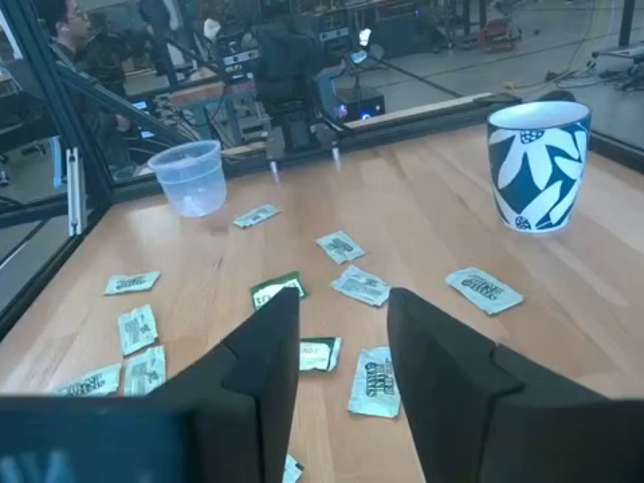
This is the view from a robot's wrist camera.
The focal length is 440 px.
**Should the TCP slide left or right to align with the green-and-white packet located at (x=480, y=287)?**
right

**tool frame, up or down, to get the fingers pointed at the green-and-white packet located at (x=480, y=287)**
down

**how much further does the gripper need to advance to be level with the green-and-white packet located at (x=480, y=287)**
232 mm

